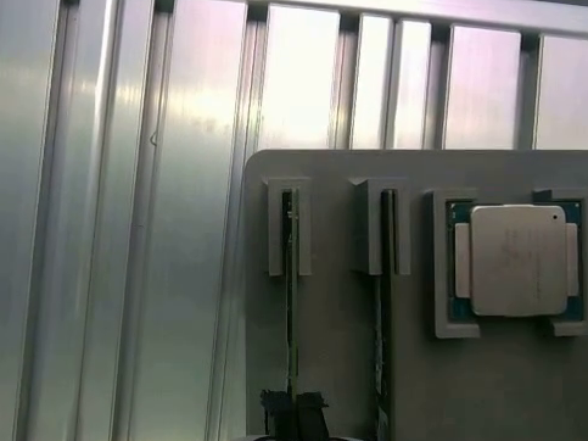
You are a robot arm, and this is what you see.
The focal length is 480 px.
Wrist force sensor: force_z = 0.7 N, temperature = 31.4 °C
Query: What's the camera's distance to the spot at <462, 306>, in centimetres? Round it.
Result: 19 cm.
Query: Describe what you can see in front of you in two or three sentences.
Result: A gray tray with rounded corners rests on a shiny, ribbed metal surface. A square processor chip sits in a holder on the right side of the tray, and two thin circuit boards stand upright in slots to its left. The tips of my gripper are visible at the bottom of the view.
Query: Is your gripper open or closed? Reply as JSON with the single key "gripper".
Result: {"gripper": "closed"}
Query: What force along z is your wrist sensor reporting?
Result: My wrist sensor is reporting a z force of 0.7 N.
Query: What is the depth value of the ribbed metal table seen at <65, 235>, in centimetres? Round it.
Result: The ribbed metal table seen at <65, 235> sits about 19 cm away.
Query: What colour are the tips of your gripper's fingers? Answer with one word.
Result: Black
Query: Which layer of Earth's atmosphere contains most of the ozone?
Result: The stratosphere
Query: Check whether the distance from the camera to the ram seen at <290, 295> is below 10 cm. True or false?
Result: False.
